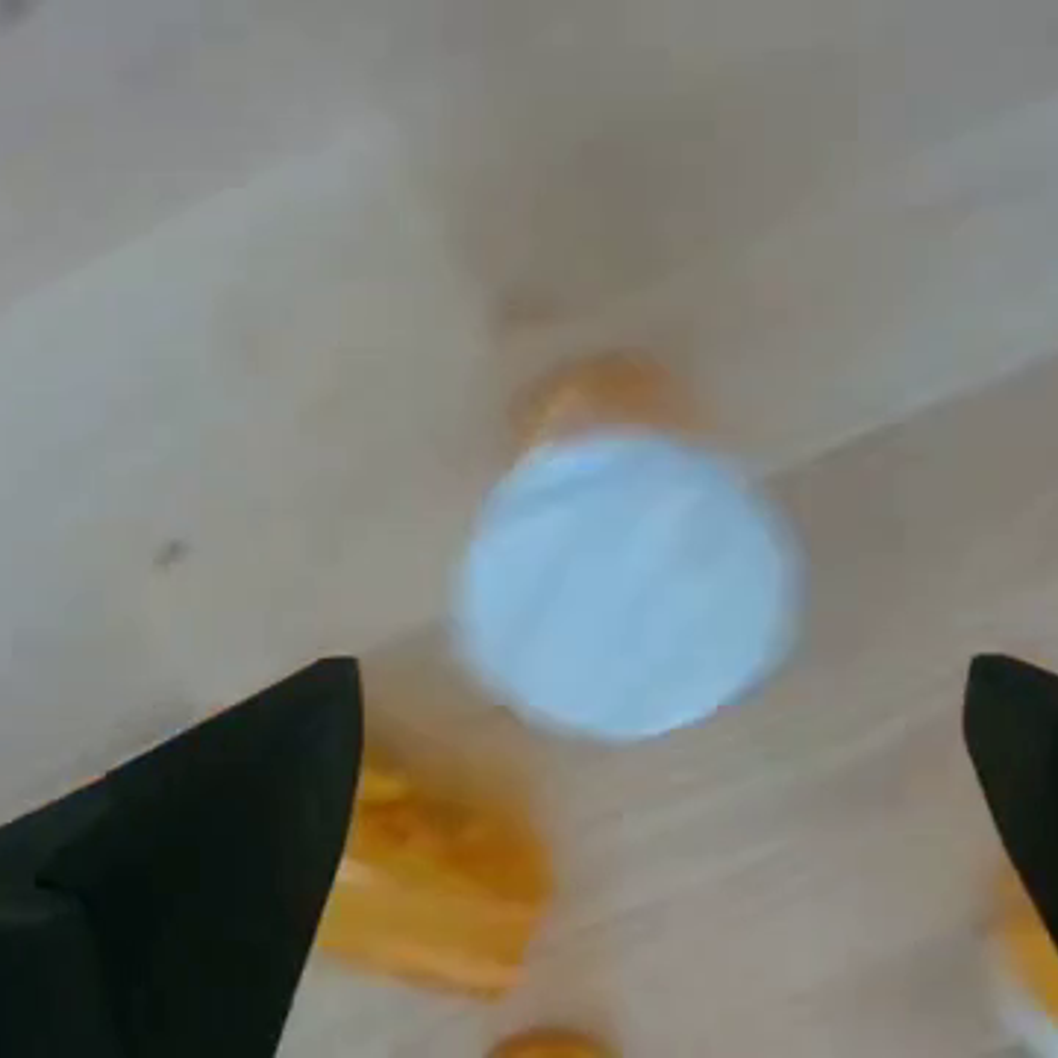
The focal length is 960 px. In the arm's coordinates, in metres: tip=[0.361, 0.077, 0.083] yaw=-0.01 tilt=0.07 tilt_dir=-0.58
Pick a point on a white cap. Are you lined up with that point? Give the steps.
White cap: pixel (630, 562)
Where the gripper would land: (646, 609)
Error right in the picture ≈ -0.002 m
Error up in the picture ≈ 0.008 m
Picture right, in the arm's axes = (cos(yaw), sin(yaw)) = (cos(-0.01), sin(-0.01)) = (1.000, -0.010)
Picture up, in the arm's axes = (-sin(yaw), cos(yaw)) = (0.010, 1.000)
Move = error right × picture right + error up × picture up = -0.002 × (1.000, -0.010) + 0.008 × (0.010, 1.000) = (-0.002, 0.008) m
Target = tip + move = (0.361, 0.077) + (-0.002, 0.008) = (0.359, 0.085) m
Length of the move = √((-0.002)² + 0.008²) = 0.008 m
Lined up (within 0.02 m)? 0.008 < 0.02, so yes
